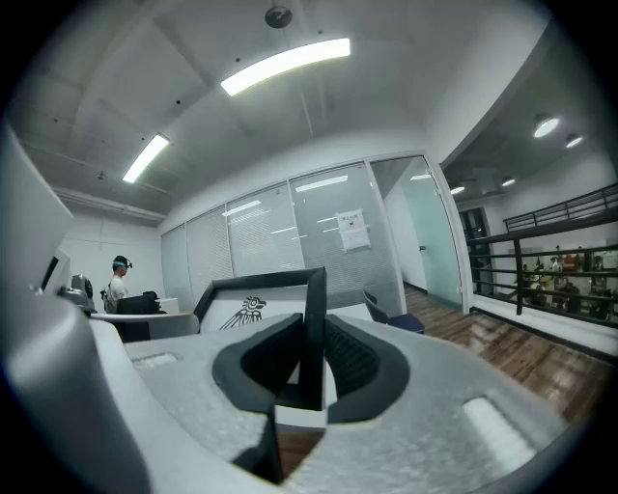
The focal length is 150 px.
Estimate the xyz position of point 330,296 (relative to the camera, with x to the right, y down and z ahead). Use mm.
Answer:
(247, 672, 1798)

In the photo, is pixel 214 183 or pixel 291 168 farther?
pixel 214 183

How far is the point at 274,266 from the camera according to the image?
6.452ft

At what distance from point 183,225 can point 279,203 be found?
2.174 meters

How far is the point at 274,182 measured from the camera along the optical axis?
6.802ft

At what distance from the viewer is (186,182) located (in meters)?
2.530

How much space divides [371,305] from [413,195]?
2.281 m

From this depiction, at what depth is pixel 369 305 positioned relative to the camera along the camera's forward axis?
3.930 feet

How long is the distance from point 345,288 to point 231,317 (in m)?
1.787

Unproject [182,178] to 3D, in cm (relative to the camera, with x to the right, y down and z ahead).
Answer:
(-298.1, -154.0, 257.8)

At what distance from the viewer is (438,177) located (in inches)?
65.43

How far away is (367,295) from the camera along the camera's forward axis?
1.437 metres

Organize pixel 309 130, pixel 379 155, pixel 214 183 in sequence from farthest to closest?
pixel 214 183
pixel 309 130
pixel 379 155

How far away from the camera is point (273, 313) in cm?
13.3

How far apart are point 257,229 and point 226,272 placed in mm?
875

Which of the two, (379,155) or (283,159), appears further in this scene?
(283,159)

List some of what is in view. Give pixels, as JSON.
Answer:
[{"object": "person", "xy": [118, 281]}]

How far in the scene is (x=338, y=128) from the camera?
2.002 metres
